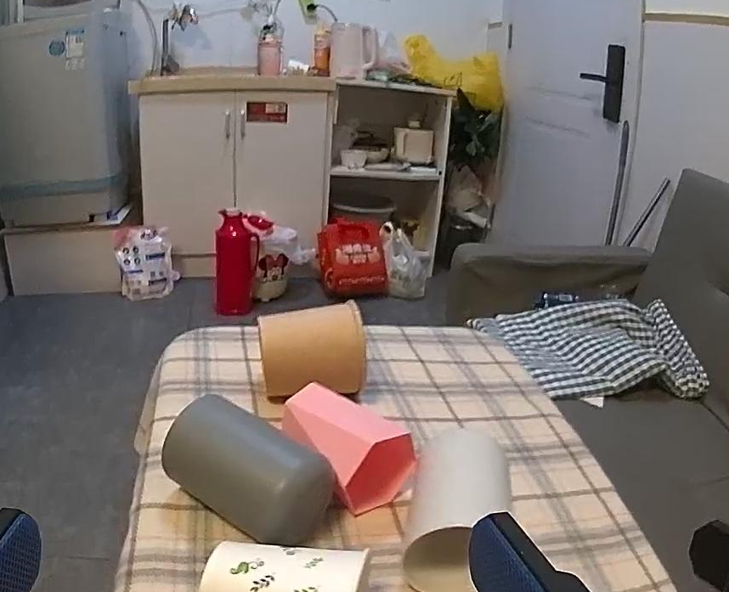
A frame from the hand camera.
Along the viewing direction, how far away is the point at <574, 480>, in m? 0.41 m
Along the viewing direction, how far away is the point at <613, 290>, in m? 1.25 m
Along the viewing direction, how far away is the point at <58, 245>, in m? 1.72 m
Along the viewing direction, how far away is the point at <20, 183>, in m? 1.59 m
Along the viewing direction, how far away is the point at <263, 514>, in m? 0.28 m
